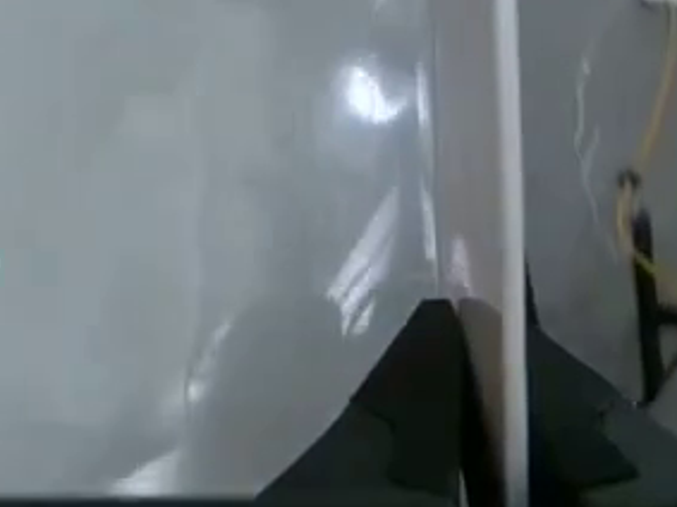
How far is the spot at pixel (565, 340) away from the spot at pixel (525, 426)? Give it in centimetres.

The distance is about 214.0 centimetres.

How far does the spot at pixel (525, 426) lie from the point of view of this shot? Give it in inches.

Estimated at 2.8 inches.

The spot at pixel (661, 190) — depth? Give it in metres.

Looks like 2.374 metres.

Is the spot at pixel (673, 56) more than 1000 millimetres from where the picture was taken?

Yes

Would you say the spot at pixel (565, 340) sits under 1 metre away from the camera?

No

